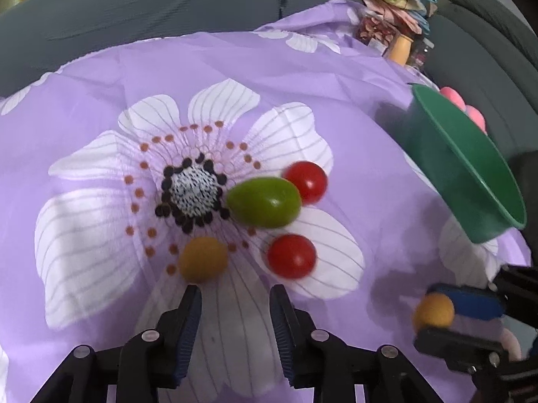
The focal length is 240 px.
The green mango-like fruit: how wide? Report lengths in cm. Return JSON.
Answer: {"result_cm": 3.0}
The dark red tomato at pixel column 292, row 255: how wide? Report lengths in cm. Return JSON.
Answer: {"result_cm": 2.9}
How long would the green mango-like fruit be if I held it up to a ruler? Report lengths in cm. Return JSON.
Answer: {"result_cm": 4.6}
